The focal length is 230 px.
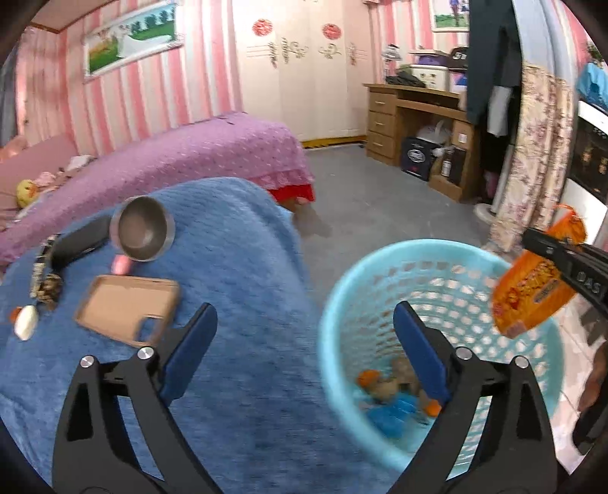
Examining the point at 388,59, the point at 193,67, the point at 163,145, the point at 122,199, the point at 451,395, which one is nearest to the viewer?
the point at 451,395

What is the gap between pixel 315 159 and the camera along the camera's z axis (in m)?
2.080

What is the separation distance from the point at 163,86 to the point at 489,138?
313.8 cm

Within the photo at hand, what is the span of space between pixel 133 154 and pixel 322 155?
1.669m

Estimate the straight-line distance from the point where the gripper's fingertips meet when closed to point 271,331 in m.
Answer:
0.058

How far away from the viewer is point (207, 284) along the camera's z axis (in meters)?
0.207

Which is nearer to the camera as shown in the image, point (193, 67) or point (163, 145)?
point (163, 145)

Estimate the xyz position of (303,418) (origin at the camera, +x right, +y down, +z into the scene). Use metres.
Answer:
(0.000, 0.108, 0.114)

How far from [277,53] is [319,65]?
18.58 inches

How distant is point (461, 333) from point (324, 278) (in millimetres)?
646

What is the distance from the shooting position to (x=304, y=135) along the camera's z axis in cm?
233.6

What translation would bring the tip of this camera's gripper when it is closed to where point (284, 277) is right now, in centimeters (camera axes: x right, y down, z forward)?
(-1.9, 0.2, 10.7)

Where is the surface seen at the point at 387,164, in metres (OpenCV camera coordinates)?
(0.739, -0.687, 1.922)

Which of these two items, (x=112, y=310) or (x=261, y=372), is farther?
(x=112, y=310)

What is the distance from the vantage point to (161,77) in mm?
1804

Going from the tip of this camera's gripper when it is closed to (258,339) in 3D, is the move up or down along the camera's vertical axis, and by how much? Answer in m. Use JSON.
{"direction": "down", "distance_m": 0.039}

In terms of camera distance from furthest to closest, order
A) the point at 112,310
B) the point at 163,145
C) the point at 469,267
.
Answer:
the point at 163,145
the point at 469,267
the point at 112,310

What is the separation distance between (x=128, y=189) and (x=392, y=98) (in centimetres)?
189.5

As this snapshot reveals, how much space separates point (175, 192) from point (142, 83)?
271.8 centimetres

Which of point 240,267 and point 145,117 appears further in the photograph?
point 145,117

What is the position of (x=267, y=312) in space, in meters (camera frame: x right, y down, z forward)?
(-0.030, 0.058, 0.186)

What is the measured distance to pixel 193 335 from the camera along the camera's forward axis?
0.080 m

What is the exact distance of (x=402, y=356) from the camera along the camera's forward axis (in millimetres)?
324

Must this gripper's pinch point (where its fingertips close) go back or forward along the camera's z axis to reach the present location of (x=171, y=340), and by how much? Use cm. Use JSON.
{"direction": "back", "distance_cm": 5.9}

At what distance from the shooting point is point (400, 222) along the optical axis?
3.850 ft

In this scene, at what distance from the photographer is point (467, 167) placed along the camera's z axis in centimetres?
118.0

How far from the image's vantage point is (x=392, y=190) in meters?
1.503
